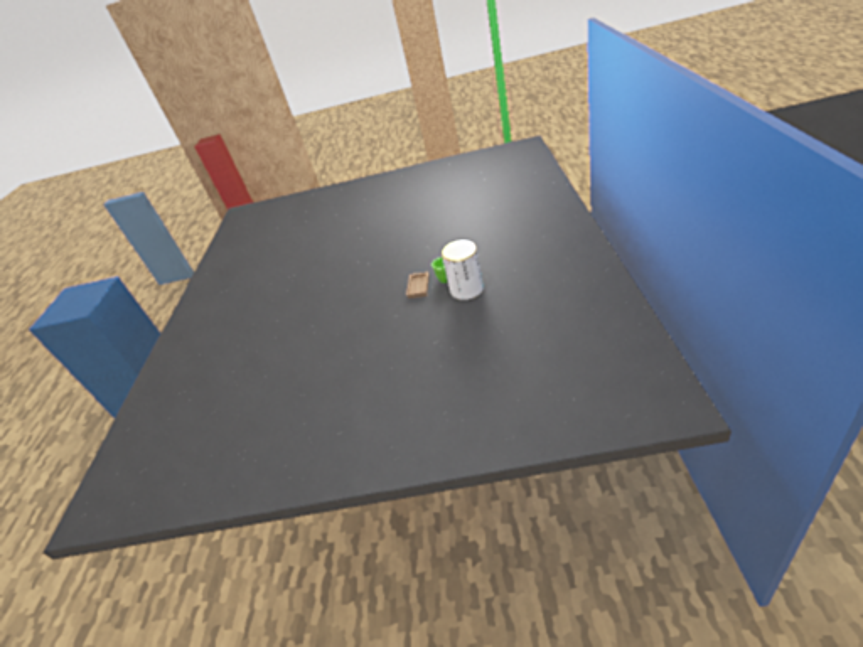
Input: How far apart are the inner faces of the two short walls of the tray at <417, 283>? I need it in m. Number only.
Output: 0.070
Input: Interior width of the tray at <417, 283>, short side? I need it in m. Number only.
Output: 0.037
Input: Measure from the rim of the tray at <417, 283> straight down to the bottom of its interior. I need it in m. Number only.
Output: 0.008
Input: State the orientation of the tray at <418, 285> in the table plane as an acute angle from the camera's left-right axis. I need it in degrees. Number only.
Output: 86
